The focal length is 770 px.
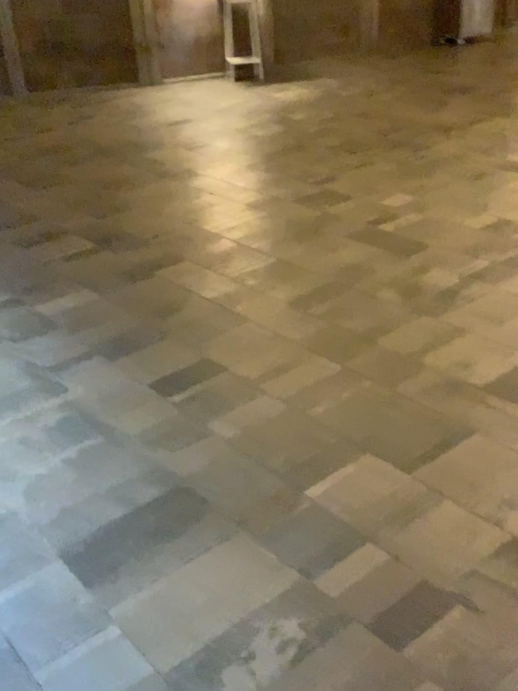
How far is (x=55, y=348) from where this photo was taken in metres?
4.44

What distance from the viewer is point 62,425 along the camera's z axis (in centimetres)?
372

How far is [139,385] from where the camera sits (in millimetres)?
4010

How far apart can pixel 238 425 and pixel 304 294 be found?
1.47 meters

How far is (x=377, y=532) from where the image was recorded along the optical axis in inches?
115

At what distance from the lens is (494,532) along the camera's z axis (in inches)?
113

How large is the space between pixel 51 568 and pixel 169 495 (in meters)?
0.56

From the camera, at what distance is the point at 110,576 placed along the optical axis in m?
2.82

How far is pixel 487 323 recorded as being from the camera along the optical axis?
14.3 ft

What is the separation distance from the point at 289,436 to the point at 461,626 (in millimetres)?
1257

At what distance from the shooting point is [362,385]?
3.86 m

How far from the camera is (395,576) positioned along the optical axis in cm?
271

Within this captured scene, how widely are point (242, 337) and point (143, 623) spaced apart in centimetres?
207

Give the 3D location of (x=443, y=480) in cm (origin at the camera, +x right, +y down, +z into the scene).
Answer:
(76, 56, 316)

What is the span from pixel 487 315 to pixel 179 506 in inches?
88.2

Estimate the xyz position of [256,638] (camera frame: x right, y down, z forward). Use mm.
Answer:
(-8, 957, 2516)

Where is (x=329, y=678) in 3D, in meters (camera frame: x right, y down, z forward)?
(0.22, 1.02, 2.36)
